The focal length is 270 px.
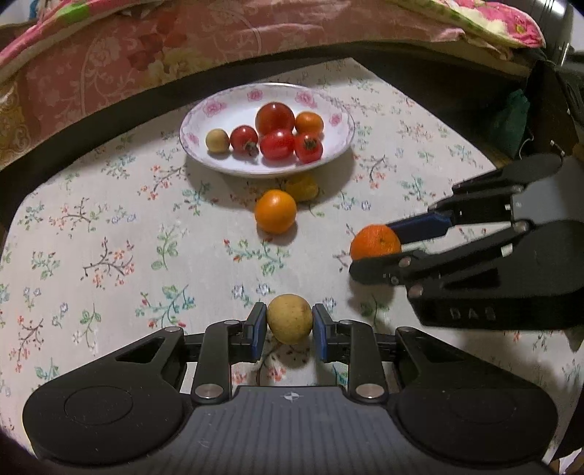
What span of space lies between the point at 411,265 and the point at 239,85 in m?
0.345

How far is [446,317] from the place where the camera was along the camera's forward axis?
3.70 inches

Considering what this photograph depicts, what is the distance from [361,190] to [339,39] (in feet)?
0.955

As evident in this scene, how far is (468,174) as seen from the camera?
283 millimetres

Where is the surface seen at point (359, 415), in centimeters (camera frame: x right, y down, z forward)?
(1.5, 3.6, 5.0)

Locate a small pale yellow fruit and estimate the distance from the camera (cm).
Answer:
(289, 318), 14.6 cm

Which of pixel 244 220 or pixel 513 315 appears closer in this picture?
pixel 513 315

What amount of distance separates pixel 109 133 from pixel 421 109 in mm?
463

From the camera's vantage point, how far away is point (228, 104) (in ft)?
0.989

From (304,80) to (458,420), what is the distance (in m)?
0.440

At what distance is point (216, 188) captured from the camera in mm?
248

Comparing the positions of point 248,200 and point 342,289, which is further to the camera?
point 248,200

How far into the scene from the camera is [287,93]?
31.2cm

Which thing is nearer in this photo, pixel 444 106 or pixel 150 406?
pixel 150 406

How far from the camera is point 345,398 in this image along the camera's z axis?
0.056m

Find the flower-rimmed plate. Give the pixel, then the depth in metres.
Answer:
[339, 121], 0.278 metres

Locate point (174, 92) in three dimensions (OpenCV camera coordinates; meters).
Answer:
(-0.156, -0.207, 0.296)

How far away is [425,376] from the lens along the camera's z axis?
61mm

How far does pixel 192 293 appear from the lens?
189mm
